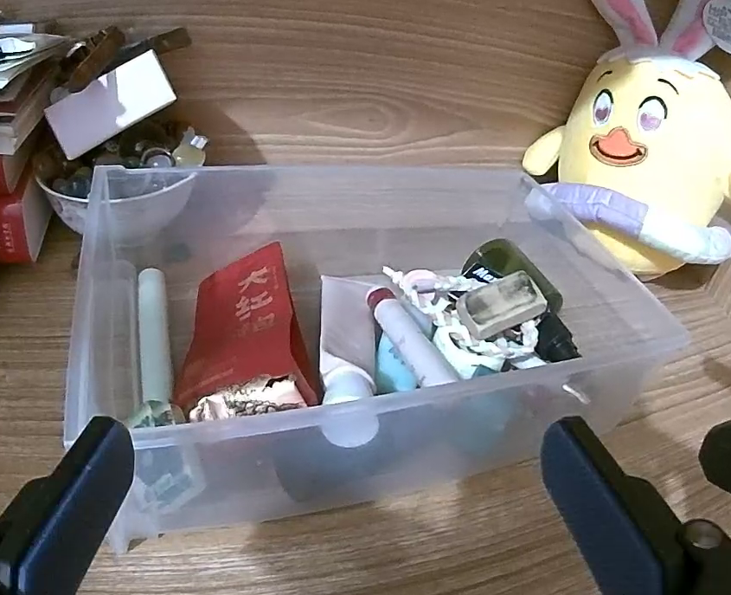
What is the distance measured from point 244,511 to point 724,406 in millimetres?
312

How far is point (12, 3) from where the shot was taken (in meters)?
0.25

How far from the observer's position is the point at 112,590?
0.524 feet

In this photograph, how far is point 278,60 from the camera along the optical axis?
1.128 feet

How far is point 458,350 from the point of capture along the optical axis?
257 millimetres

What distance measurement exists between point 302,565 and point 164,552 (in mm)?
54

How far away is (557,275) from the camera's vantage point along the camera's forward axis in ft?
1.01

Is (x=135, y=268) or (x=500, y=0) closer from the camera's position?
(x=135, y=268)

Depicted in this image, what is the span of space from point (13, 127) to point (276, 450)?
0.697 feet

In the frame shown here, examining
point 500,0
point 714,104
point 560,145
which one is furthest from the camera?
point 560,145

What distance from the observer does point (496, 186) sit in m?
0.33

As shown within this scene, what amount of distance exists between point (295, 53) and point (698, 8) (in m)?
0.34

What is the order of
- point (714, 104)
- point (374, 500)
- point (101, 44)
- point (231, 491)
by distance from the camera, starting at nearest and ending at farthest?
point (231, 491) < point (374, 500) < point (101, 44) < point (714, 104)

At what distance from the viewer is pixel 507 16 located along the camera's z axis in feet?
1.21

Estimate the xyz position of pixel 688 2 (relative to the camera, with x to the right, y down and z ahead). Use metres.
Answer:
(0.277, -0.243, 0.336)

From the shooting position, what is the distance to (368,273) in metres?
0.34

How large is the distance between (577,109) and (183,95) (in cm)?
30.7

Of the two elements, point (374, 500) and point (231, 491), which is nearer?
point (231, 491)

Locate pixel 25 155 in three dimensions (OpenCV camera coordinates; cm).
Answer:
(-19.4, -8.0, 25.2)

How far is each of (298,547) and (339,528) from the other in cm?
2.0

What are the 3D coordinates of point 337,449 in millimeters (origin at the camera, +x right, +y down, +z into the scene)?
(-9, 50, 171)

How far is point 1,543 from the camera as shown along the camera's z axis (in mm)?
58

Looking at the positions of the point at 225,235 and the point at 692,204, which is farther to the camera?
the point at 692,204
